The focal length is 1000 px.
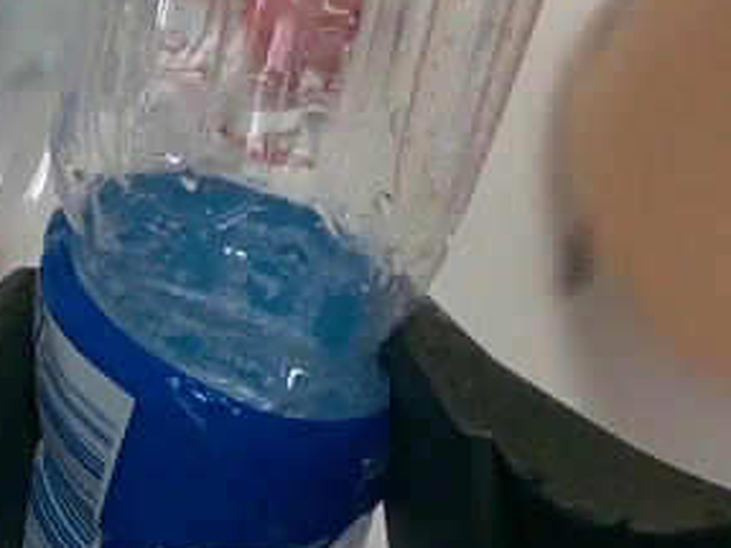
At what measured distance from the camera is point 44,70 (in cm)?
38.4

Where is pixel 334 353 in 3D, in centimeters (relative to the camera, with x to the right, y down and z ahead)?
(-0.4, 0.9, 12.1)

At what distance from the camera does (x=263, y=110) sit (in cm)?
12.7

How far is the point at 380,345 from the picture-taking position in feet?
0.402

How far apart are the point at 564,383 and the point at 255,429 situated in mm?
322

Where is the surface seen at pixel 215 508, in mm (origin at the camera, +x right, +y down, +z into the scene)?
(-17, 26, 116)

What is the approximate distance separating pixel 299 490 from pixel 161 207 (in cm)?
3.8

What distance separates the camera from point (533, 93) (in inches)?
17.01

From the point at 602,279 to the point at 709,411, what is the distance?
68 mm

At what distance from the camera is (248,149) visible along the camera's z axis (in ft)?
0.422

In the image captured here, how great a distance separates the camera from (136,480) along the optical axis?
115 millimetres

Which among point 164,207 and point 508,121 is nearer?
point 164,207

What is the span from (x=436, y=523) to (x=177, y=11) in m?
0.071

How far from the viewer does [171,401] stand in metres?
0.112

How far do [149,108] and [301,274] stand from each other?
3.0cm

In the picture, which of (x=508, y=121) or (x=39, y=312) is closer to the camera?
(x=39, y=312)

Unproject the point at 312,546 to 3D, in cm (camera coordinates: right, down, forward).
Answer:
(-0.7, 3.3, 12.4)

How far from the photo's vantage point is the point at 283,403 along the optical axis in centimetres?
11.4

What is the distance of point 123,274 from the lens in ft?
0.389
